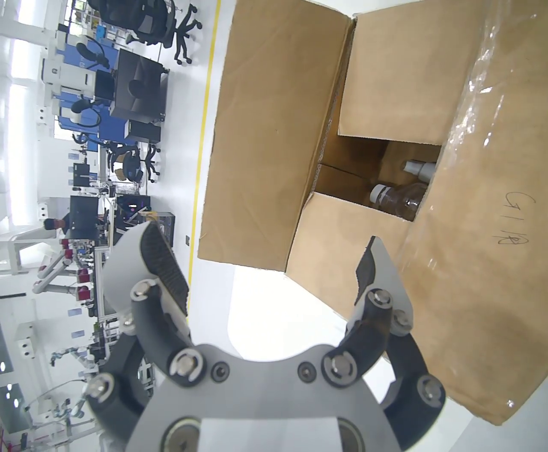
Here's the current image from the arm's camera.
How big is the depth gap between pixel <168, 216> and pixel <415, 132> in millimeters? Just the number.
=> 2547
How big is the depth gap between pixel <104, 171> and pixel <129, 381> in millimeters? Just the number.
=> 3811
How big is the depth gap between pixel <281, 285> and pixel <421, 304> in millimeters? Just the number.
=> 308
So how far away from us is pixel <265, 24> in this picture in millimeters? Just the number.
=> 199
